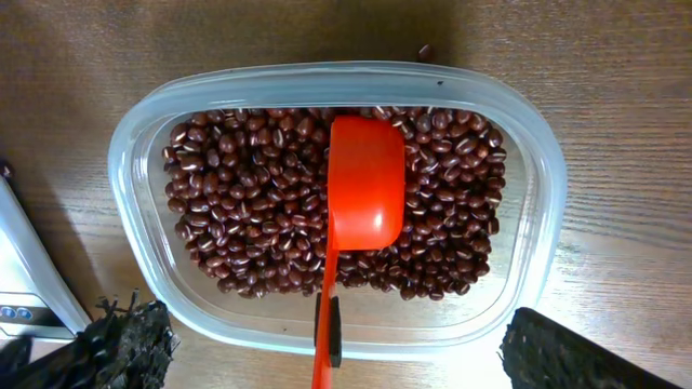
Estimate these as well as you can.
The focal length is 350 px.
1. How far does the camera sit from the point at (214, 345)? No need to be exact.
28 cm.
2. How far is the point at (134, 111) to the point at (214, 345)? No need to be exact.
Roughly 22 cm in a straight line.
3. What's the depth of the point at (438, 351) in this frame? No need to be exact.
15 cm.
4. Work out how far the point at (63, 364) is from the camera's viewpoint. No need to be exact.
I'd estimate 6 cm.
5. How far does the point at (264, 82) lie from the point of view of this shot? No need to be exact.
About 11 cm from the camera.
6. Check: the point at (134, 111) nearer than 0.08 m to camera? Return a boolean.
false
